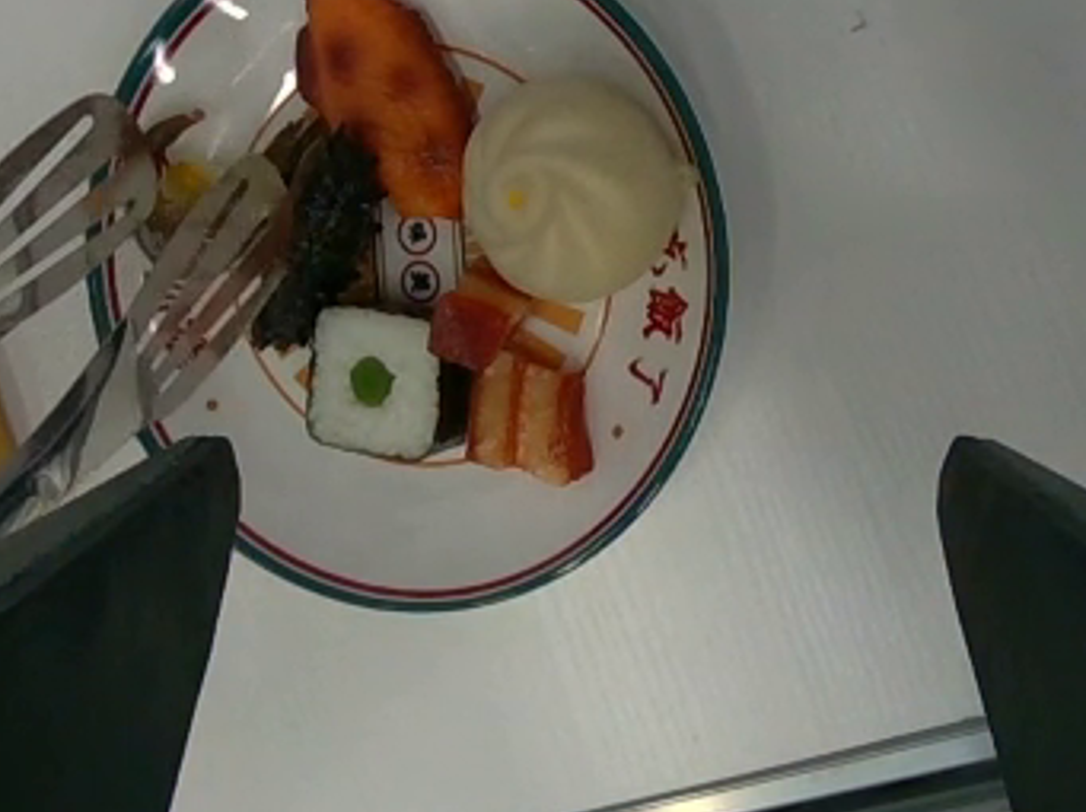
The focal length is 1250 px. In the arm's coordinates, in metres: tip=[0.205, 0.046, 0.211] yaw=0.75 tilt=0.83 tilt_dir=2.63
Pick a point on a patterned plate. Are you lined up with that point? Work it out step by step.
Patterned plate: at (441, 533)
Where the gripper would land if lowered vertically: (833, 314)
Error right in the image ≈ -0.112 m
Error up in the image ≈ -0.065 m
Image right, in the arm's axes = (cos(yaw), sin(yaw)) = (cos(0.75), sin(0.75)) = (0.732, 0.682)
Image up, in the arm's axes = (-sin(yaw), cos(yaw)) = (-0.682, 0.732)
Move = error right * image right + error up * image up = -0.112 * (0.732, 0.682) + (-0.065) * (-0.682, 0.732) = (-0.038, -0.124) m
Target = tip + move = (0.205, 0.046) + (-0.038, -0.124) = (0.167, -0.078) m
Distance to move = sqrt((-0.038)^2 + (-0.124)^2) = 0.130 m
Lined up (within 0.02 m)? 0.130 >= 0.02, so no
